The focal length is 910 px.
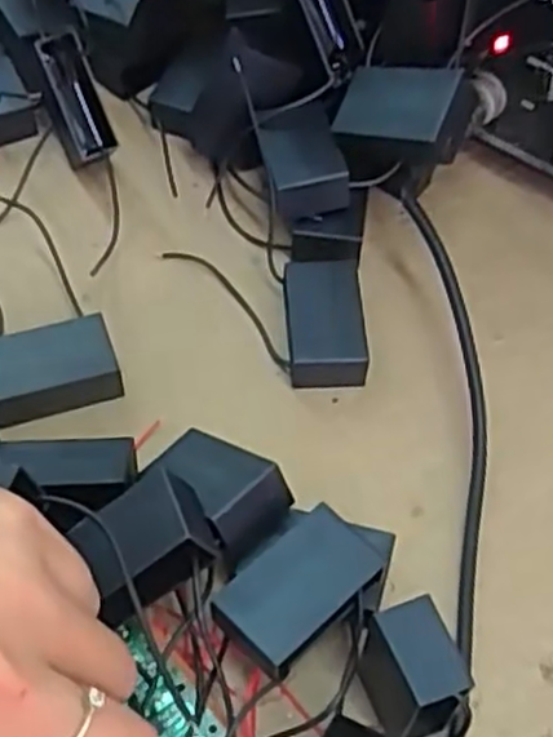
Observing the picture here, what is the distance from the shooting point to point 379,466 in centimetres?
33.0

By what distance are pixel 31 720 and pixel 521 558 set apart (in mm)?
189

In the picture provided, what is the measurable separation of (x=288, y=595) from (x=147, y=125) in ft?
0.812

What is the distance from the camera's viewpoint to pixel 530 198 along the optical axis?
412 mm

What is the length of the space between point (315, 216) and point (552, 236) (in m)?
0.106

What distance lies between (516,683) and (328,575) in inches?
2.96

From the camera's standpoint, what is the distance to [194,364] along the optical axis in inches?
13.97

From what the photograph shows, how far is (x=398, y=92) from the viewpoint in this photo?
358 mm

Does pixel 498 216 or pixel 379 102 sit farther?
pixel 498 216

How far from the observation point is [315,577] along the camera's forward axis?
270 mm

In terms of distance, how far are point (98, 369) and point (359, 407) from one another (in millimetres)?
98

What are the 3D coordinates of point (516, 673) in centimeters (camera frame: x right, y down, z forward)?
(7.8, 10.0, 29.0)

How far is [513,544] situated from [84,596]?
164mm

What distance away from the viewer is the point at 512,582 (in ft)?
1.012

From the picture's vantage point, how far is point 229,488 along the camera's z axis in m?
0.283

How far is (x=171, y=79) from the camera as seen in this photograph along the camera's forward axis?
1.372ft

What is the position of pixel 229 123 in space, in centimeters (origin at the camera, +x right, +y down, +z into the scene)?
(-2.0, -10.0, 38.9)

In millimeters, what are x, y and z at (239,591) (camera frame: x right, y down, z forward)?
(-11, 67, 266)

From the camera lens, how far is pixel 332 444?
1.103 ft
